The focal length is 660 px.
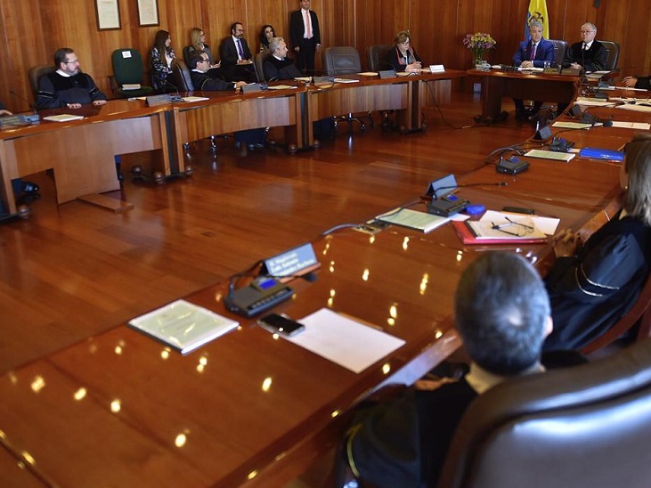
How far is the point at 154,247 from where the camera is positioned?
13.4 feet

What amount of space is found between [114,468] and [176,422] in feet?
0.53

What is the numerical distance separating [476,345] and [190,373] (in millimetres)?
689

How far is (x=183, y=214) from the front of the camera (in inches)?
184

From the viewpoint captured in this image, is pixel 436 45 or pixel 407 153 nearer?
pixel 407 153

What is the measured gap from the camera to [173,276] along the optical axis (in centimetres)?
365

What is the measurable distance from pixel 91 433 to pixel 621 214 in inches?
68.8

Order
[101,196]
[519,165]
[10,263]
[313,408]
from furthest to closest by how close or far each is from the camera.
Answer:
[101,196]
[10,263]
[519,165]
[313,408]

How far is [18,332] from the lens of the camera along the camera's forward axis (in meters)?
3.10

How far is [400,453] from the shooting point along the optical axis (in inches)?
48.7

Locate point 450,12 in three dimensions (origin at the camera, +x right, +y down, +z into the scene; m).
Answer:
(1.93, -3.58, 10.11)

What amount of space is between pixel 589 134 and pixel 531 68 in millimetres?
3509

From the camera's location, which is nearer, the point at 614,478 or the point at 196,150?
the point at 614,478

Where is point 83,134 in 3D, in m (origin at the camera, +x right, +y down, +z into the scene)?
(-1.76, -0.80, 4.88)

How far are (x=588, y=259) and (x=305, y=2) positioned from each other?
8218 mm

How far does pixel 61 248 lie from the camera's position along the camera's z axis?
4.10 meters

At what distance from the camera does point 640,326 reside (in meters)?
2.04

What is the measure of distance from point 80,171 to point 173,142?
0.80 m

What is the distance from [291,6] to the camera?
960cm

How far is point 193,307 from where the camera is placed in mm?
1836

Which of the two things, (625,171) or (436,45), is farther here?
(436,45)

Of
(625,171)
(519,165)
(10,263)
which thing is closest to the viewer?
(625,171)

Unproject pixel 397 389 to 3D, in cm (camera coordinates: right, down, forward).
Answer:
(17, 34, 154)
